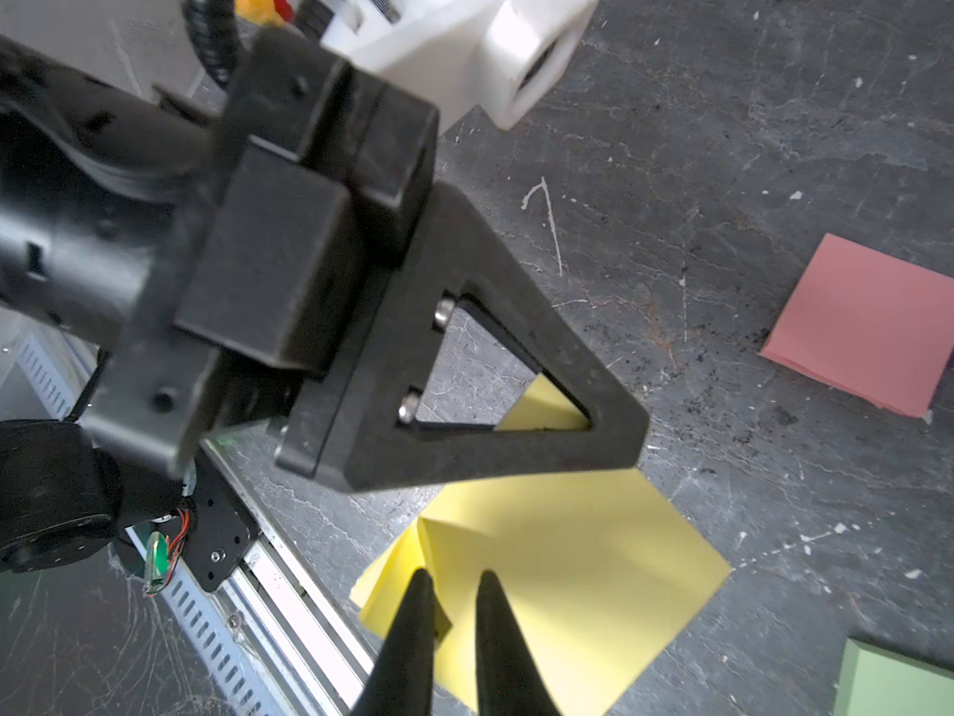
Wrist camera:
The Euclidean distance from the gripper fingertips to the torn yellow scrap @ (608, 570) is 4.4 centimetres.
Getting the fingertips onto the pink page @ (874, 317) requires moving 23.6 centimetres to the right, 0.6 centimetres up and 15.4 centimetres forward.
